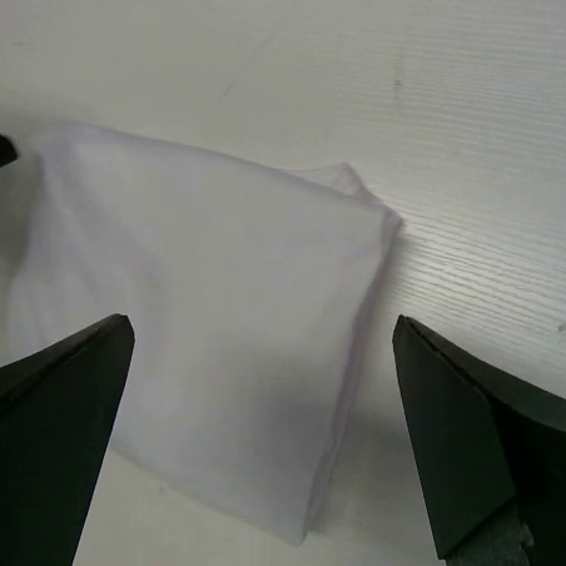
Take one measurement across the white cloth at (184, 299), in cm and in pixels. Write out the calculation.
Actual span ≈ 21.3 cm
Endpoints: (140, 464), (224, 155)
Span in pixels = √((224 − 140)² + (464 − 155)²) = 320 px
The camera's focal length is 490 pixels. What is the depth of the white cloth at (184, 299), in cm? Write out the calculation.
Depth = focal length × actual span / span in pixels = 490 × 21.3 / 320 = 32.6 cm
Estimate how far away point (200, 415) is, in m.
0.315
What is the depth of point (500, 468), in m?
0.079
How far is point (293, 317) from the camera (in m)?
0.301
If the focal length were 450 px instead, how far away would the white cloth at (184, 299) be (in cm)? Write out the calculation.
Depth = focal length × actual span / span in pixels = 450 × 21.3 / 320 = 30.0 cm
